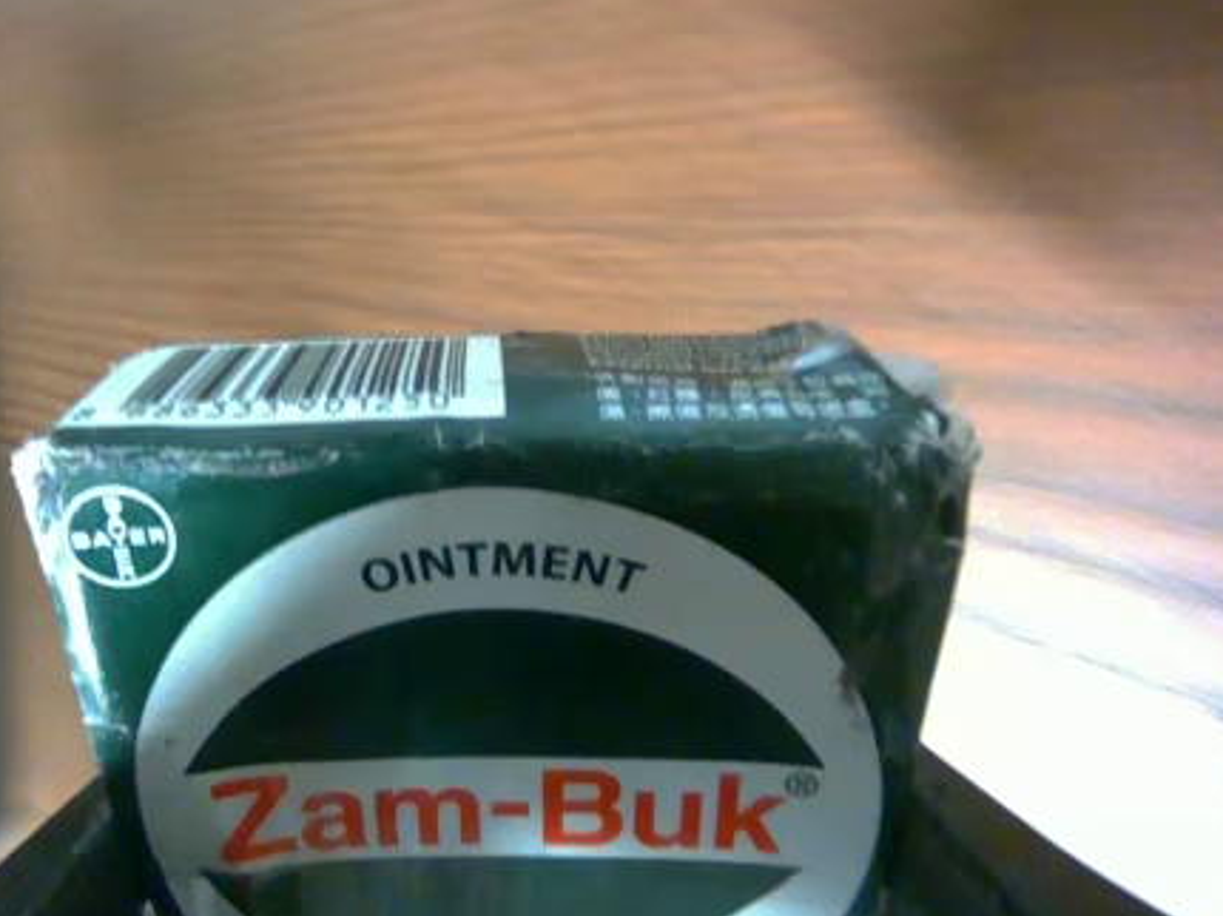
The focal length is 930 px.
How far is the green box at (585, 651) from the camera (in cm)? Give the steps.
True size: about 6.1 cm
Edge pixels: (72, 667), (939, 640)
Apparent size = sqrt((939 - 72)^2 + (667 - 640)^2) = 867 px
Depth = focal length * true size / apparent size = 930 * 6.1 / 867 = 6.5 cm
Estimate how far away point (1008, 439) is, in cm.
17.4
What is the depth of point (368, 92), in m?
0.266
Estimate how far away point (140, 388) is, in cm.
6.9
